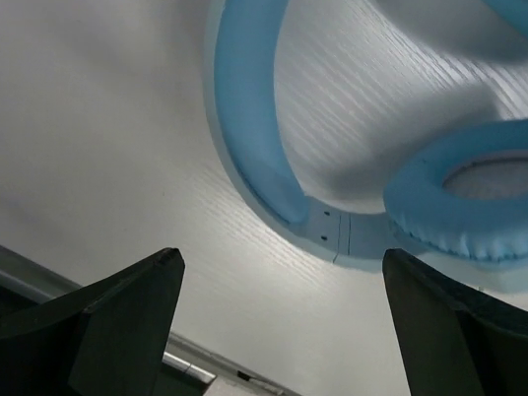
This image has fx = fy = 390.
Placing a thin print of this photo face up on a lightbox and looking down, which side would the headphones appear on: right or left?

right

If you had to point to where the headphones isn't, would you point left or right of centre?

left

